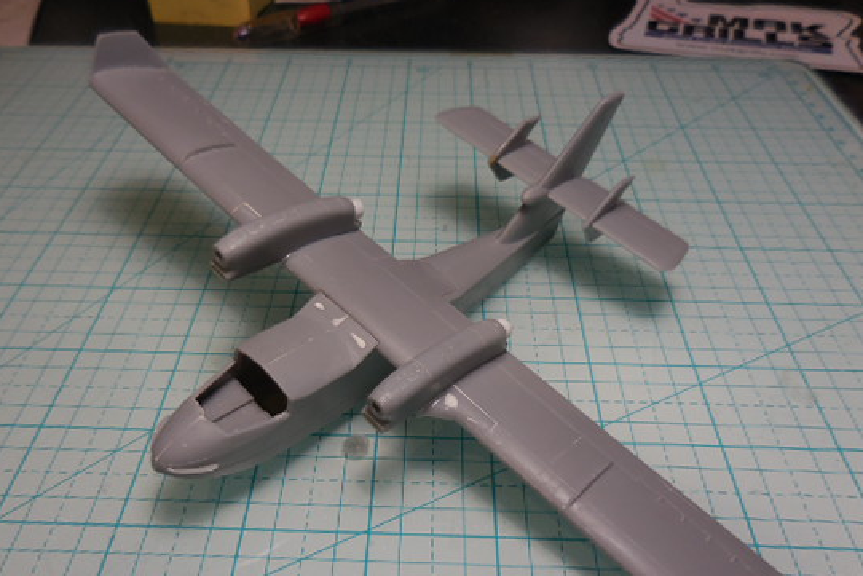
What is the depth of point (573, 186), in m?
0.18
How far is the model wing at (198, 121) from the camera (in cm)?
18.5
